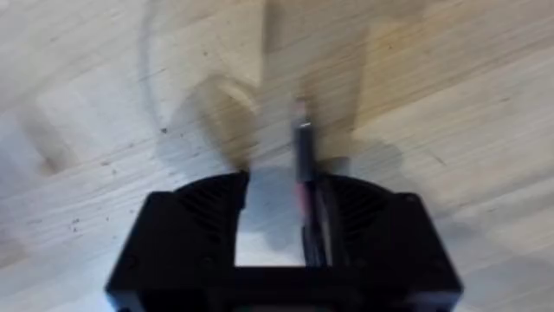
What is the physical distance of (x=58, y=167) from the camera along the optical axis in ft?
0.662

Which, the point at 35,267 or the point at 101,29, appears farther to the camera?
the point at 35,267

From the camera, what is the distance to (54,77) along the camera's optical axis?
181mm

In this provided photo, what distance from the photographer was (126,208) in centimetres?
21.4

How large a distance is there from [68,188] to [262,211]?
12.8 cm

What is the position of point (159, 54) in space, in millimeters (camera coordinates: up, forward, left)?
(55, 177, 68)

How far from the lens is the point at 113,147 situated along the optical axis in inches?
7.78

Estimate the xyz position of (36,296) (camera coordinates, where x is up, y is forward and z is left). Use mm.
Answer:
(-111, 242, 187)

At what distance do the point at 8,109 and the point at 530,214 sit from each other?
34.8 cm

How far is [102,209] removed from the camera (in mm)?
214

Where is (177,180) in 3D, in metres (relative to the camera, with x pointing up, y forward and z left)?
(-0.019, 0.207, 0.068)

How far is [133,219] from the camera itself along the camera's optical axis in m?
0.218

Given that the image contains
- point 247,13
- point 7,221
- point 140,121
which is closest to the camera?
point 247,13

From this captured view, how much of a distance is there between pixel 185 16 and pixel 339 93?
9.6 centimetres

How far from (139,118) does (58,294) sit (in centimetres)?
16.3

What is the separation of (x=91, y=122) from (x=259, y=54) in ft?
0.360

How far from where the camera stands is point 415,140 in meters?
0.201

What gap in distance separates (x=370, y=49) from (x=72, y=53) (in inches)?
6.57

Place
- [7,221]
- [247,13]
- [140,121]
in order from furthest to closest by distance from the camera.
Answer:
[7,221]
[140,121]
[247,13]

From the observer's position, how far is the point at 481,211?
0.731 feet

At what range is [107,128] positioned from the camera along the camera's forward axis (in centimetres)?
19.3

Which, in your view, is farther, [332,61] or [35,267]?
[35,267]

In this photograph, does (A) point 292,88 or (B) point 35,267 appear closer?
(A) point 292,88
